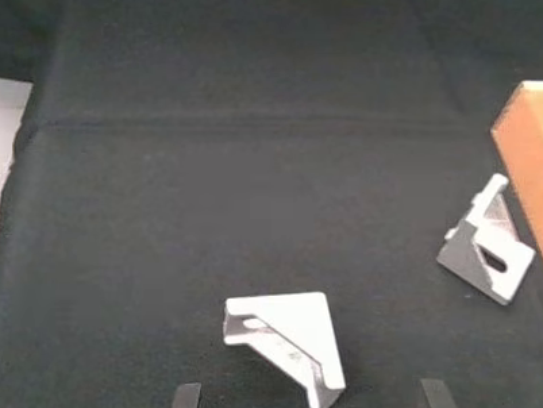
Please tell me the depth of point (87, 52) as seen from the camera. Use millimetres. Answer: 319mm
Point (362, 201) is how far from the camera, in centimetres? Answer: 28.2cm
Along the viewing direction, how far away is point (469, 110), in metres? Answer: 0.330m
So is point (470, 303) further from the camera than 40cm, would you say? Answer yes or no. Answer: no
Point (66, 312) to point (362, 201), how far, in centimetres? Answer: 15.5cm
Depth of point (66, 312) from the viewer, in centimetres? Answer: 23.1cm
